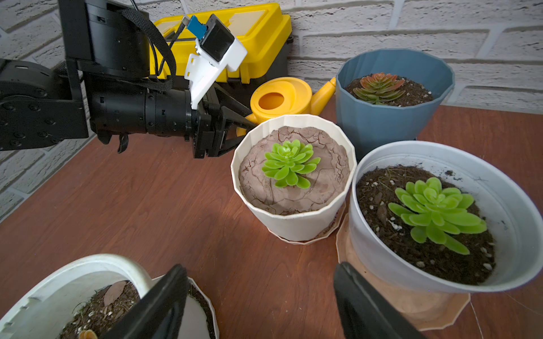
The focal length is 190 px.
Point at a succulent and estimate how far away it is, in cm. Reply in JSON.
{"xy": [287, 163], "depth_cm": 21.4}
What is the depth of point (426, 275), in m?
0.13
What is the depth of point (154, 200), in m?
0.39
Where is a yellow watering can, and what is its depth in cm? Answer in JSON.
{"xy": [283, 95], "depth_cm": 28.9}
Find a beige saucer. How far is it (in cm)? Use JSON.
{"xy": [432, 311], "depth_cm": 20.7}
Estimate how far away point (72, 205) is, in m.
0.44
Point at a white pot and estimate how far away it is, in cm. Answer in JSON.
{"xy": [297, 227], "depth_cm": 20.4}
